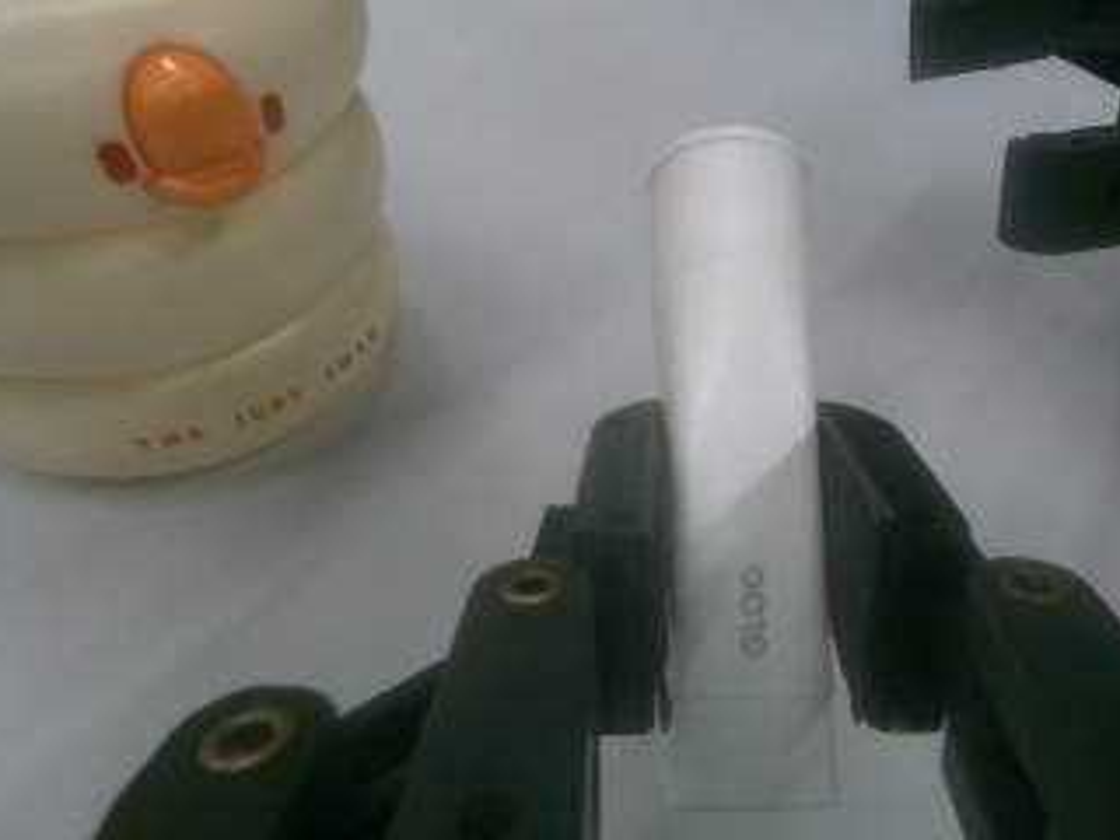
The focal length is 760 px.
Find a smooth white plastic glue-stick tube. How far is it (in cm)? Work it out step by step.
Pixel: (750, 743)
Edge pixels: (675, 471), (818, 467)
Apparent size = sqrt((818 - 675)^2 + (471 - 467)^2) = 143 px
Physical size: about 1.6 cm
Distance from the camera = focal length * physical size / apparent size = 760 * 1.6 / 143 = 8.5 cm
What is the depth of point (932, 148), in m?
0.316
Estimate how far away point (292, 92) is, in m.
0.120
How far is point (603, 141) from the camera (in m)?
0.272
